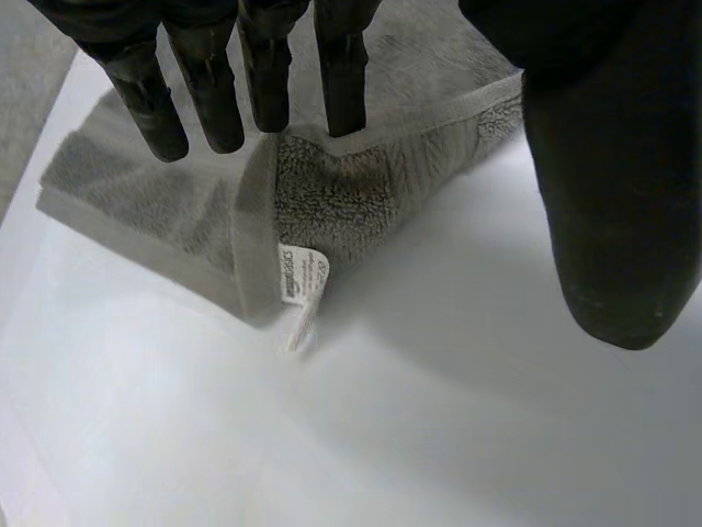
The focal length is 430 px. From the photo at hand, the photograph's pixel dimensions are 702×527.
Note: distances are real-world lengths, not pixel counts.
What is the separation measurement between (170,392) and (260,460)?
9.0cm

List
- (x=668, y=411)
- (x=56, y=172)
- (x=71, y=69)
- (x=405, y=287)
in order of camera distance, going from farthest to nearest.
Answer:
(x=71, y=69) → (x=56, y=172) → (x=405, y=287) → (x=668, y=411)

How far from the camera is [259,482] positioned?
0.746ft

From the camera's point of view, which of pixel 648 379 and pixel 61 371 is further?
pixel 61 371

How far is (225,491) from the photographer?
0.238 meters

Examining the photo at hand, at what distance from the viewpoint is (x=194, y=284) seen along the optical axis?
0.883 ft

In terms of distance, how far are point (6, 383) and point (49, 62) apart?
38.6 centimetres

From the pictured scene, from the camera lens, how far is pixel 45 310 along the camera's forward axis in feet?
1.343

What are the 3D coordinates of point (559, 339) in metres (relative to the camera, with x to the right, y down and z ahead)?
(0.082, 0.029, 0.169)

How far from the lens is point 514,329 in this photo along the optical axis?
17.7 centimetres

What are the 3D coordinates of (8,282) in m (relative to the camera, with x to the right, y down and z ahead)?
(-0.384, 0.017, 0.477)

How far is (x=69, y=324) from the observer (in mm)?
376

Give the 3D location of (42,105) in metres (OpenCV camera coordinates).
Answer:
(-0.389, -0.203, 0.536)

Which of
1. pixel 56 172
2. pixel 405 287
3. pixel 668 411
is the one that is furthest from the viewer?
pixel 56 172

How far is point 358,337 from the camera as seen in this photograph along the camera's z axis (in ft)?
0.698

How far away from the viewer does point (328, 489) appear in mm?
205

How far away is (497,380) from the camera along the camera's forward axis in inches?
6.94

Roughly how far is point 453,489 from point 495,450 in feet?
0.079

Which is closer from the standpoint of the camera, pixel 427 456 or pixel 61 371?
pixel 427 456

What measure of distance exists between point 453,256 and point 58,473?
345 millimetres

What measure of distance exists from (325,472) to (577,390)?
121 mm

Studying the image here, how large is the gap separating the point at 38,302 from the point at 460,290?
0.425 metres

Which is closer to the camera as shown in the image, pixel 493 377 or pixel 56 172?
pixel 493 377
